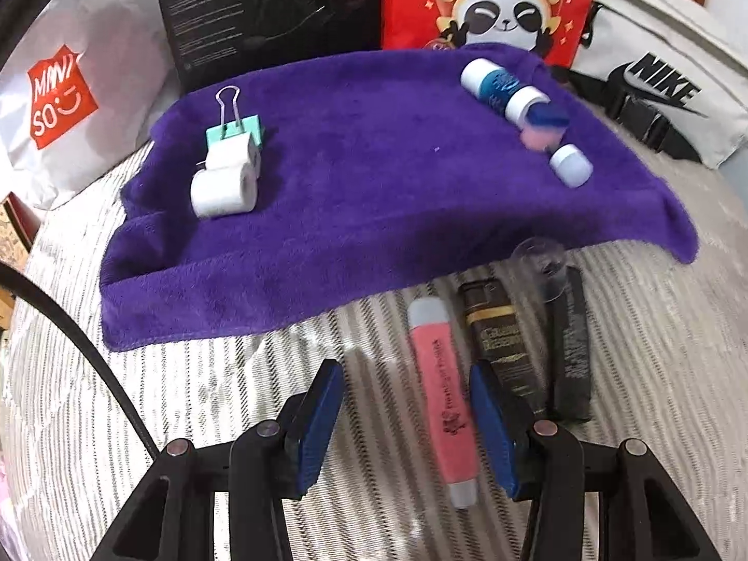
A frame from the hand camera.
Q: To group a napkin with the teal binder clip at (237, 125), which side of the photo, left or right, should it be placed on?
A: left
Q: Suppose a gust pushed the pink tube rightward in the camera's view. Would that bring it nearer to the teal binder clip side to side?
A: no
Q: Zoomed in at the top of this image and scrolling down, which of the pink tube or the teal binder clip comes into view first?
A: the teal binder clip
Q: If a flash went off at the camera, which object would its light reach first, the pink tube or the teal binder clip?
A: the pink tube
